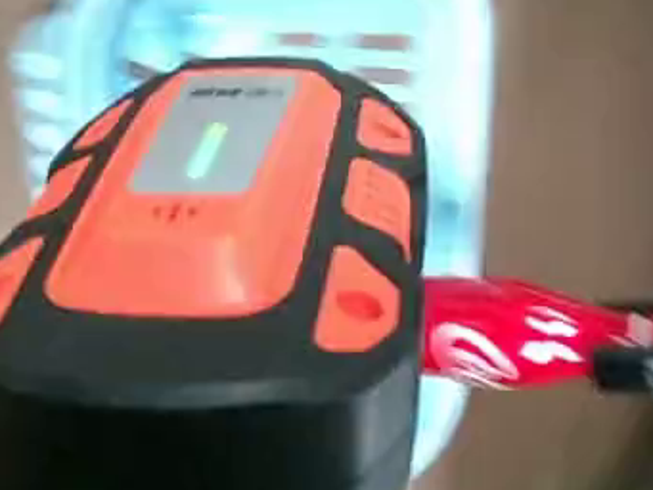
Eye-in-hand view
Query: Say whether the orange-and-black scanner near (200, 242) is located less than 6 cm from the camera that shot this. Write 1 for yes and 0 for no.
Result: 0
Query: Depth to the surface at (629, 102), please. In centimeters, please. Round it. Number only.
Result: 82
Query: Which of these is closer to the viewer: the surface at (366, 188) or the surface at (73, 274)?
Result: surface at (73, 274)
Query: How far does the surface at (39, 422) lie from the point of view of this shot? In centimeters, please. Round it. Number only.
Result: 8
